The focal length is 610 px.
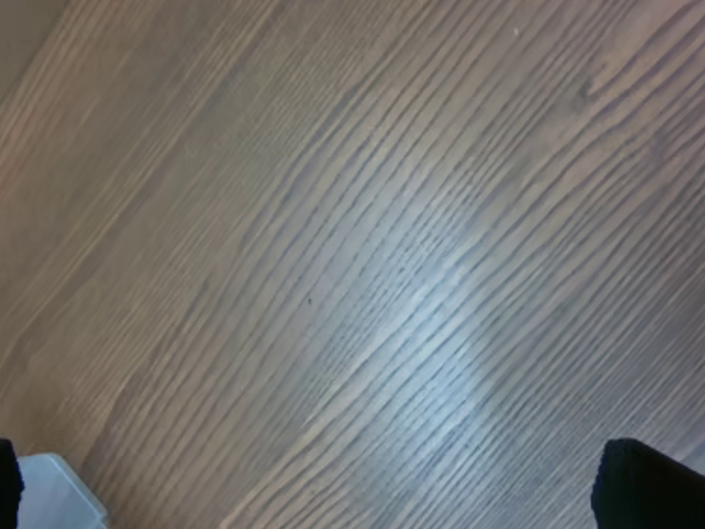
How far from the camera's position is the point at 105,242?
1.482 ft

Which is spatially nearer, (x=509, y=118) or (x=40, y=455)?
(x=509, y=118)

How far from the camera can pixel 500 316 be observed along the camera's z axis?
372 mm

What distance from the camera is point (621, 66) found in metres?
0.362

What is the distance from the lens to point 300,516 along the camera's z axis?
1.309ft

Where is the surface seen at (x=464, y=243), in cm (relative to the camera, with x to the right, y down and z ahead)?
(6.8, -1.3, 38.0)

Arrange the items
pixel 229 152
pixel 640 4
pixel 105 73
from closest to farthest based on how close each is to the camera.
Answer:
pixel 640 4 < pixel 229 152 < pixel 105 73

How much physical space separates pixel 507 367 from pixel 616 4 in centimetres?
22.2

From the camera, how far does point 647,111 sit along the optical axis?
357mm

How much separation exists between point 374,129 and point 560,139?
0.370ft

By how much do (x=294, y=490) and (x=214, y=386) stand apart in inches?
3.50

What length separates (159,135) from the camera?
443mm

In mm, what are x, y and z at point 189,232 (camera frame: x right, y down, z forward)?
(-118, -23, 432)

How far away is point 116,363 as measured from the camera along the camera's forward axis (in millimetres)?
443

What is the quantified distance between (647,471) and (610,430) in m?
0.294

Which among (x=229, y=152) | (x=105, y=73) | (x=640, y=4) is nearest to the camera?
(x=640, y=4)

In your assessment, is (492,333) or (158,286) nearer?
(492,333)

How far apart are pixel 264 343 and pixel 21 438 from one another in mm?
227

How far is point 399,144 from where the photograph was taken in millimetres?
394

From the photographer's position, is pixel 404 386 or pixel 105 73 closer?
pixel 404 386

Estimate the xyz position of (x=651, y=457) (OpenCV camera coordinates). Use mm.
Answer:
(41, 27, 88)

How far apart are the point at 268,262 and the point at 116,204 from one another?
135mm

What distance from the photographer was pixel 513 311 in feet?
1.216
